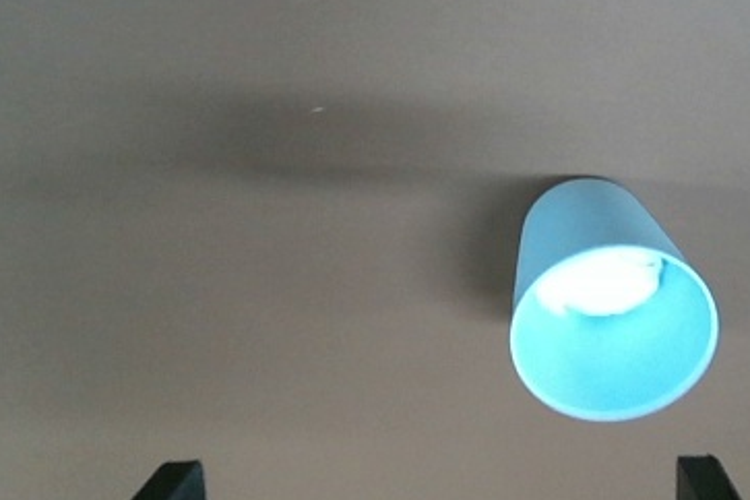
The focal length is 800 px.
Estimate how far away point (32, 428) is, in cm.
40.2
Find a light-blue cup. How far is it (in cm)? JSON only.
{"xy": [612, 323], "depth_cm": 34.9}
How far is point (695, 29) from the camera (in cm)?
32.7
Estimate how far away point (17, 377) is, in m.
0.389
